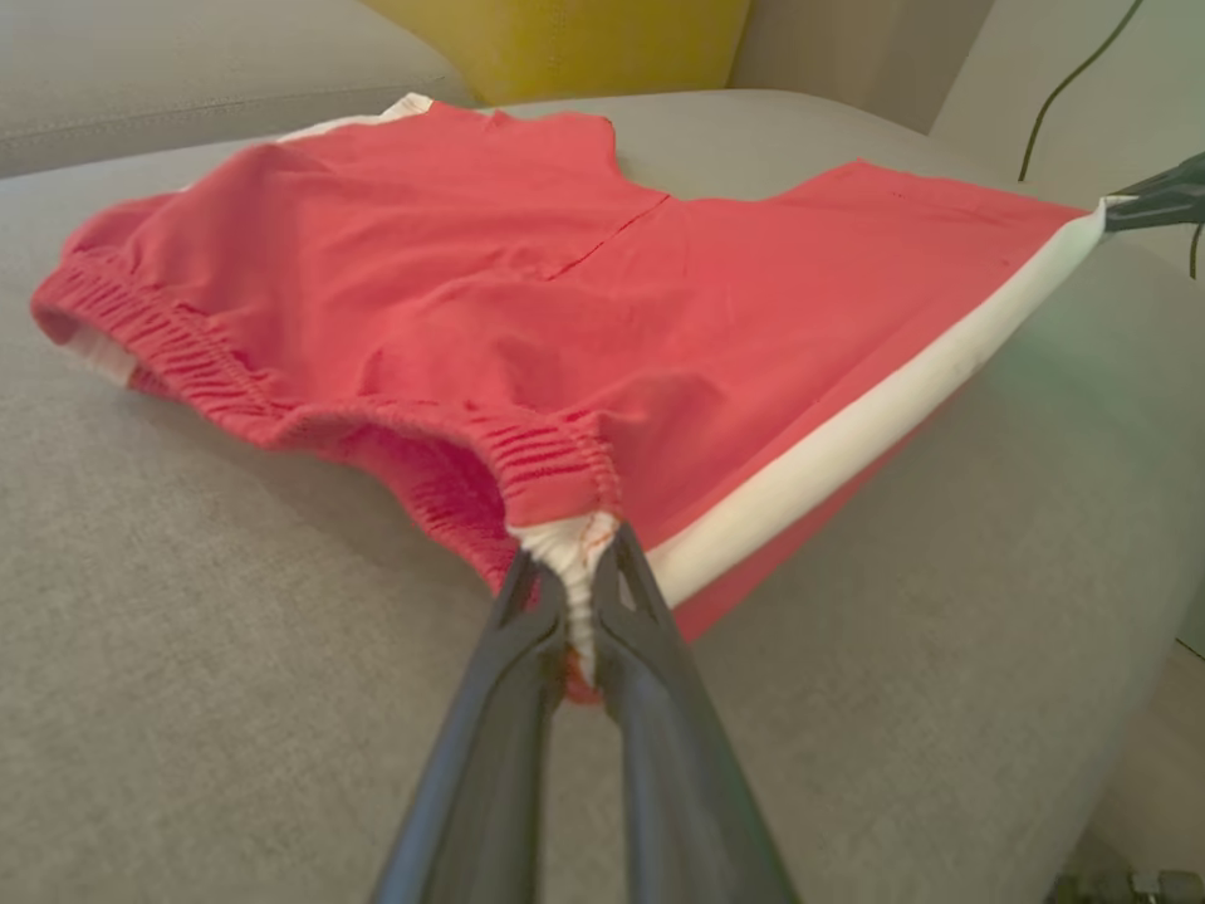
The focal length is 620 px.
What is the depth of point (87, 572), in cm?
14.6
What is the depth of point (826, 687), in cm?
17.0
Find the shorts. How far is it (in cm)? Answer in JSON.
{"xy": [552, 288], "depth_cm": 21.0}
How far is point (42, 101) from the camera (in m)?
0.41
